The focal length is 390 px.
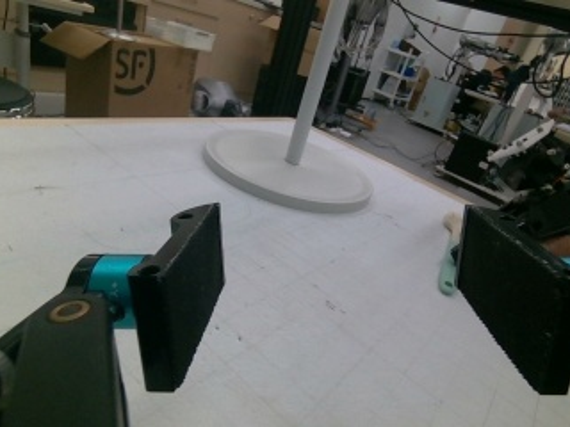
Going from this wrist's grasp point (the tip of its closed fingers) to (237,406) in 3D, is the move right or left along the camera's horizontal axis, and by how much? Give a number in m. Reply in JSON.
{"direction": "left", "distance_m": 0.037}

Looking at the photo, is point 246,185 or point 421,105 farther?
point 421,105

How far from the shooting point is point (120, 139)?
0.422 m

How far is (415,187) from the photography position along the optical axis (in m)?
0.564

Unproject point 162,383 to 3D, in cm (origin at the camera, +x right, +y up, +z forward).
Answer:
(-2.3, -3.3, 7.6)

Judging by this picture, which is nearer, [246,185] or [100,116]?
[246,185]

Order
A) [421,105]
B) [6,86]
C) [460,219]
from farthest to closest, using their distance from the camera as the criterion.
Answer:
[421,105] → [6,86] → [460,219]

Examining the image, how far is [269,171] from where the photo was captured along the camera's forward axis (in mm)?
425

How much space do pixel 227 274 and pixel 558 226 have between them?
0.287 m

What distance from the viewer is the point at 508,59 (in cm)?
370.4

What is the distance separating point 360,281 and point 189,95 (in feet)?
6.360

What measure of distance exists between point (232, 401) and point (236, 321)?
0.053m

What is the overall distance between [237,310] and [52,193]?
17.3cm

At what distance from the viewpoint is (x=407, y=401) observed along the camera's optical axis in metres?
0.209

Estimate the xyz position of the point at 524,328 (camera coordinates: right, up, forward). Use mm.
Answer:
(48, -23, 75)

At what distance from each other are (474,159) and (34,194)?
3098 mm

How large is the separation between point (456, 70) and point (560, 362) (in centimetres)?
493.9

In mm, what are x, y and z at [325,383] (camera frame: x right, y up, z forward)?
(22, -91, 206)

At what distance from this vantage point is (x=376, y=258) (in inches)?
13.46

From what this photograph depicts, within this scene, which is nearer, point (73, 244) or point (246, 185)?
point (73, 244)

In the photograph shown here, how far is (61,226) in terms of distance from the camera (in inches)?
10.43

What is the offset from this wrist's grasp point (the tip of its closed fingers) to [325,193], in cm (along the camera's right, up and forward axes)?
(2.8, 2.9, 30.0)

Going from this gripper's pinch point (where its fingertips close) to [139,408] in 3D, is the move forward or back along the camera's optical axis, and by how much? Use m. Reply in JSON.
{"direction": "forward", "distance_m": 0.056}

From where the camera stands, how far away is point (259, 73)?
309.1 centimetres

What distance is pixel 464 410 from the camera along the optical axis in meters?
0.214

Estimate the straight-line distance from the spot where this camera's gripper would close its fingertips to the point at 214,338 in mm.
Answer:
130

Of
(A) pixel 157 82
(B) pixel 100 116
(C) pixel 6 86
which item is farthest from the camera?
(A) pixel 157 82
